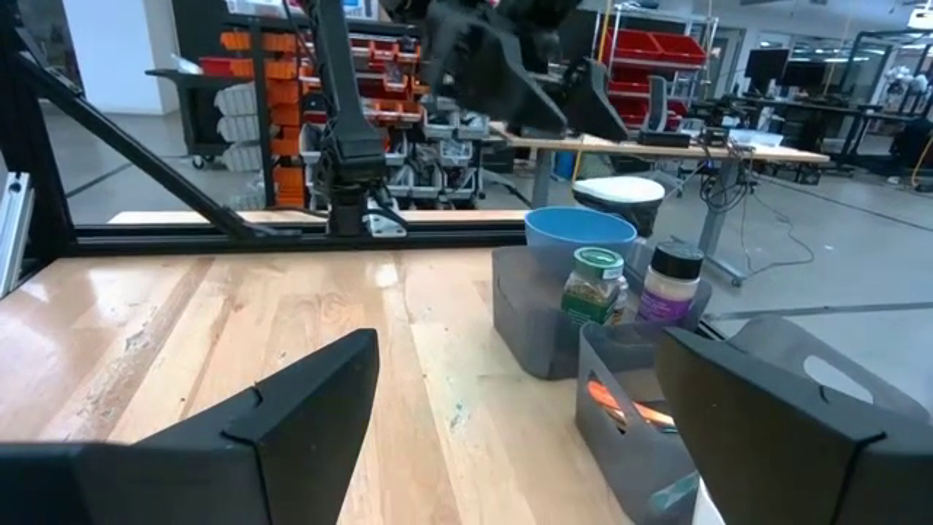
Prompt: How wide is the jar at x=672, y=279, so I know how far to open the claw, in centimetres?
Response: Roughly 4.4 centimeters.

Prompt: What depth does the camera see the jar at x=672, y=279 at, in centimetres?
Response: Roughly 43.8 centimeters.

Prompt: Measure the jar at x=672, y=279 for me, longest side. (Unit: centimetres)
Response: Roughly 7.5 centimeters.

